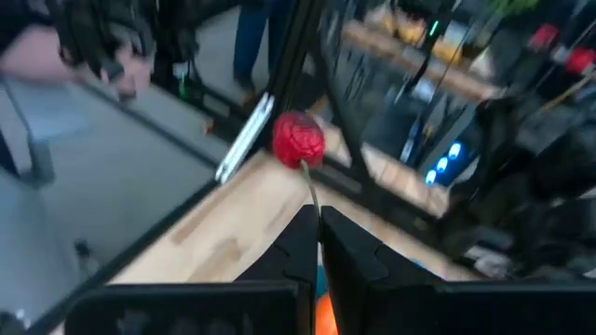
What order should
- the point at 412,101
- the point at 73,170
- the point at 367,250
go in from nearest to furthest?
1. the point at 367,250
2. the point at 73,170
3. the point at 412,101

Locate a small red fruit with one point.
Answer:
(298,140)

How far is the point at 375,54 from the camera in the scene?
4.401 ft

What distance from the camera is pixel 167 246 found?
14.75 inches

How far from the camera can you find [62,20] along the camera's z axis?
37.1cm

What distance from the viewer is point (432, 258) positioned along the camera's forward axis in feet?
1.615

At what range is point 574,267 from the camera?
0.918 ft

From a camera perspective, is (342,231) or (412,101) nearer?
(342,231)

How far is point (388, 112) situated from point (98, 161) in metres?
1.972

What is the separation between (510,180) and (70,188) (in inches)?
59.31

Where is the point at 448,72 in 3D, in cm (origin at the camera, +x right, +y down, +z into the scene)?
(66.1, -40.6, 130.3)

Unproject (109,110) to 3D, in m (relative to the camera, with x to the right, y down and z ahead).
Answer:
(-1.035, -0.308, 1.667)

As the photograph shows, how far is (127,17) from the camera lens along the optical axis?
0.384m

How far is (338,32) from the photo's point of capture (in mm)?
1392

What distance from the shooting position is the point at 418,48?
1.360 m

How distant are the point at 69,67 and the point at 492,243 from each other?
1.874ft

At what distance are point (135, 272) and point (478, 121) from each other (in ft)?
2.044

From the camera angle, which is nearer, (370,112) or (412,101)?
(370,112)
